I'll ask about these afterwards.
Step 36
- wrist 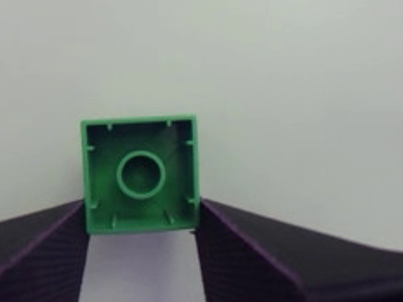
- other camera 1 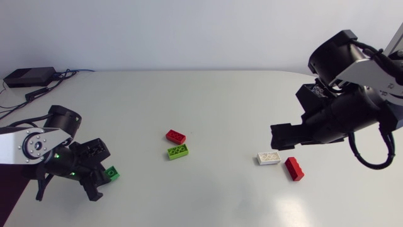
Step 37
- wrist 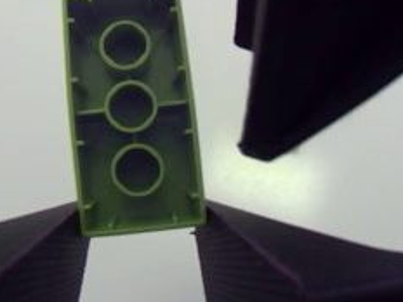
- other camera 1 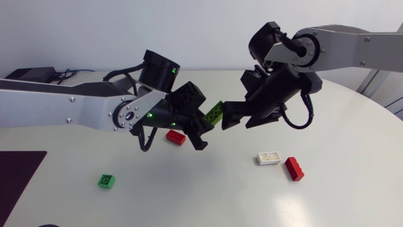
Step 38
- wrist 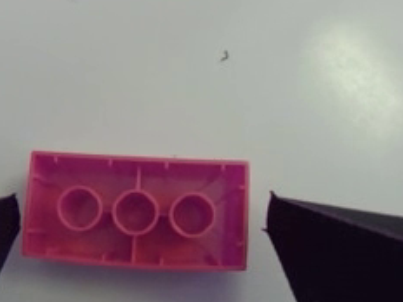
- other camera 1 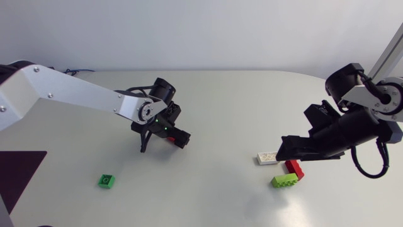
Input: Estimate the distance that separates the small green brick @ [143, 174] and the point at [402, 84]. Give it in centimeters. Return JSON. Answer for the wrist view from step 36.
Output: {"answer_cm": 10.6}
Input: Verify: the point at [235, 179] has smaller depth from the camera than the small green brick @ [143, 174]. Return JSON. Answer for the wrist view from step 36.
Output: {"answer": false}
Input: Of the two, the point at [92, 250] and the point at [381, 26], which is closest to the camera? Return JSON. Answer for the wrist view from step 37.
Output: {"answer": "point at [381, 26]"}
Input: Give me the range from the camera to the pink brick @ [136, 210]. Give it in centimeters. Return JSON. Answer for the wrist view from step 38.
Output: {"answer_cm": 11.0}
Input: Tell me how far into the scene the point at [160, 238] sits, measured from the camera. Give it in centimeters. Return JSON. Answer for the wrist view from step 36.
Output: {"answer_cm": 14.0}
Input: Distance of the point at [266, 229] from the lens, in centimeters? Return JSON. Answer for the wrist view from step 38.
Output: {"answer_cm": 12.0}
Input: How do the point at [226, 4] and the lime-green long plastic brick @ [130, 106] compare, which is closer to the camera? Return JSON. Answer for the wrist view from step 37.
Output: {"answer": "lime-green long plastic brick @ [130, 106]"}
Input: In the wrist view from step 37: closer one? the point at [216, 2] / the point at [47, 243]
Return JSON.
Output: {"answer": "point at [47, 243]"}
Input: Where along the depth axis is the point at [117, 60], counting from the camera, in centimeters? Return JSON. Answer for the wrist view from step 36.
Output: {"answer_cm": 14.0}
